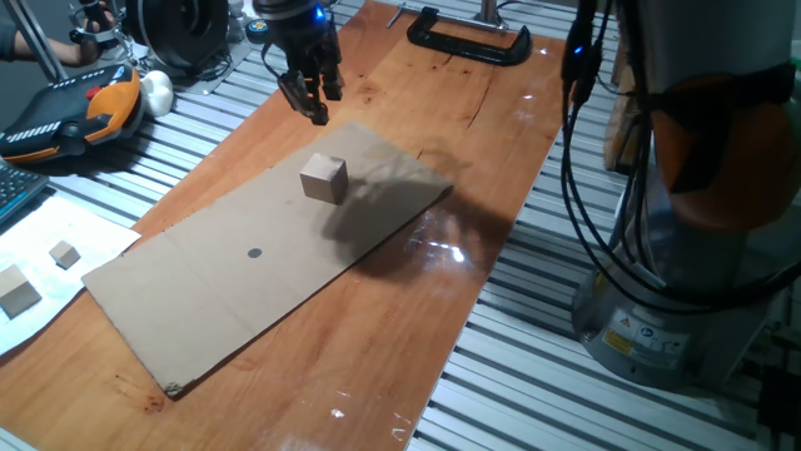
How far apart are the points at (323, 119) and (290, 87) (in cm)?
8.8
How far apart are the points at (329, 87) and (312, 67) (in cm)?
9.0
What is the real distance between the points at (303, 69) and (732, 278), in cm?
57.9
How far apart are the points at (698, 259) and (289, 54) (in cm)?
55.3
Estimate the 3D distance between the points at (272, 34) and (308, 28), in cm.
4.9
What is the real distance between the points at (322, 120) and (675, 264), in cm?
49.7
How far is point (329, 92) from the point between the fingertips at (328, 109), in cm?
3.1
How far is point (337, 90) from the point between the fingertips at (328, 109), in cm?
3.2
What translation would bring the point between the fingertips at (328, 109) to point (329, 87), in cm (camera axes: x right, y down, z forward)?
0.1, -3.4, 0.3
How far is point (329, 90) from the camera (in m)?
0.861
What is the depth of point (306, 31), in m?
0.722
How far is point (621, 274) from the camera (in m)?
0.703
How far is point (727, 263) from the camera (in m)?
0.649
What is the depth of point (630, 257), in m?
0.689
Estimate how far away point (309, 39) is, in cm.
73.0
